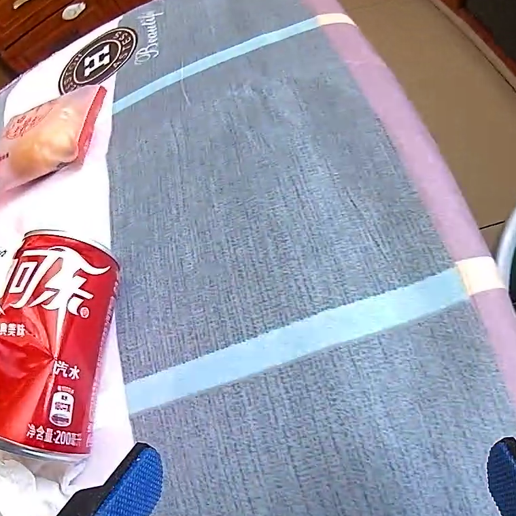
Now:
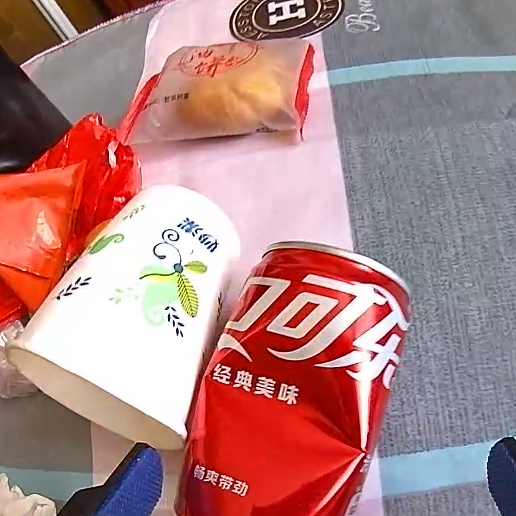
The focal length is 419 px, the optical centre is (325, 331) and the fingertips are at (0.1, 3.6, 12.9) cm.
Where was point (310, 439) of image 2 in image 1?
[27, 356]
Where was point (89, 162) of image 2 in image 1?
out of view
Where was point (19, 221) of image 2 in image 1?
out of view
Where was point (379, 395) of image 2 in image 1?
[69, 319]
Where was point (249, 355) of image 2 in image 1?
[3, 311]
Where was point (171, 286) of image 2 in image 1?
out of view
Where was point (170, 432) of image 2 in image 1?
out of view
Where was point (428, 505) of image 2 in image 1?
[161, 418]
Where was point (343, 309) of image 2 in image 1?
[39, 266]
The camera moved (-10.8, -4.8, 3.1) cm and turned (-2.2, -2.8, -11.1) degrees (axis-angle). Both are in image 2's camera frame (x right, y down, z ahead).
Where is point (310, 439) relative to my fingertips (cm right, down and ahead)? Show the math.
Same point in image 1: (27, 356)
Lens distortion: too large to triangulate
Depth ≈ 11.2 cm
Right of the camera = (x - centre x) × depth / focal length = (310 - 325) × 11.2 / 419 = -0.4 cm
Down from the camera = (y - centre y) × depth / focal length = (439 - 331) × 11.2 / 419 = 2.9 cm
Offset = (right, down, depth) - fingertips = (-0.4, 2.9, 11.2) - (0.1, 3.6, 12.9) = (-0.5, -0.7, -1.7) cm
Is that point where the fingertips would close? maybe
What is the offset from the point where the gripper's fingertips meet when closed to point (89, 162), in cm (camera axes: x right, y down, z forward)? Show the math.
Same point in image 1: out of view, so can't triangulate
Depth ≈ 17.5 cm
Right of the camera ≈ -11.9 cm
Down from the camera ≈ -8.5 cm
Offset = (right, down, depth) - fingertips = (-11.9, -8.5, 17.5) - (0.1, 3.6, 12.9) = (-12.0, -12.1, 4.6) cm
Is that point where the fingertips would close? no
